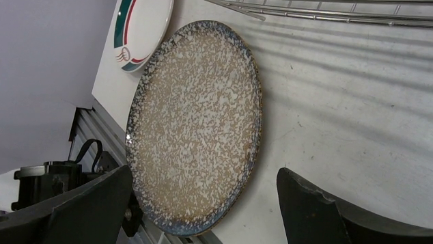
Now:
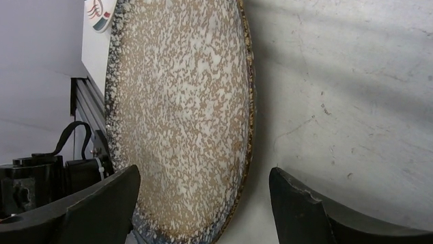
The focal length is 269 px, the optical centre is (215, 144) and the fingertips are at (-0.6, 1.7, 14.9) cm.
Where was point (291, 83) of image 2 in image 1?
[281, 110]
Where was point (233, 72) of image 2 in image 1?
[246, 103]
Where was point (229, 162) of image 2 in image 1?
[240, 157]
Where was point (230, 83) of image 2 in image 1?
[243, 110]
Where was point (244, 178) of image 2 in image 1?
[254, 161]
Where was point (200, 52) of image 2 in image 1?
[222, 91]
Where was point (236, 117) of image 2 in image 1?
[247, 129]
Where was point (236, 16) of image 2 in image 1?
[252, 72]
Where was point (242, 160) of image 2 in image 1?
[252, 152]
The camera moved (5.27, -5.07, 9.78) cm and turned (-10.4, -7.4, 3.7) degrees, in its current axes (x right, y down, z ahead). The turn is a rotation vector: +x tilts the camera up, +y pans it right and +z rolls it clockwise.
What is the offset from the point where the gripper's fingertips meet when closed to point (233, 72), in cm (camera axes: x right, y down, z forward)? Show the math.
Same point in image 1: (246, 103)
Lens distortion: small
Without the rotation = (246, 103) rotated by (10.4, 7.4, -3.7) degrees = (280, 46)
Parallax in x = 280 − 233 = 47 px
Pixels from centre = 280 − 215 = 65 px
Depth = (focal length × move right − pixels from centre × move ahead) ÷ parallax = (269 × 5.27 − 65 × 9.78) ÷ 47 = (1417.63 − 635.7) ÷ 47 = 781.93 ÷ 47 = 16.6 cm
Right of the camera = (x − centre x) × depth ÷ focal length = (233 − 215) × 16.6 ÷ 269 = 1.1 cm
Down from the camera = (y − centre y) × depth ÷ focal length = (72 − 144) × 16.6 ÷ 269 = -4.4 cm
From the fingertips = (right, down, depth) − fingertips = (1.1, -4.4, 16.6) − (-0.6, 1.7, 14.9) = (1.7, -6.1, 1.7) cm
Between the fingers? no
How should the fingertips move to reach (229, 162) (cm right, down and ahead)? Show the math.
Same point in image 1: (240, 157)
Lens distortion: small
Without the rotation = (240, 157) rotated by (10.4, 7.4, -3.7) degrees = (275, 105)
Parallax in y = 105 − 162 = -57 px
Pixels from centre = 105 − 144 = -39 px
Depth = (focal length × move down − pixels from centre × move ahead) ÷ parallax = (269 × (-5.07) − (-39) × 9.78) ÷ (-57) = (-1363.83 − (-381.42)) ÷ (-57) = -982.41 ÷ (-57) = 17.2 cm
Right of the camera = (x − centre x) × depth ÷ focal length = (229 − 215) × 17.2 ÷ 269 = 0.9 cm
Down from the camera = (y − centre y) × depth ÷ focal length = (162 − 144) × 17.2 ÷ 269 = 1.2 cm
From the fingertips = (right, down, depth) − fingertips = (0.9, 1.2, 17.2) − (-0.6, 1.7, 14.9) = (1.5, -0.5, 2.3) cm
Between the fingers? no
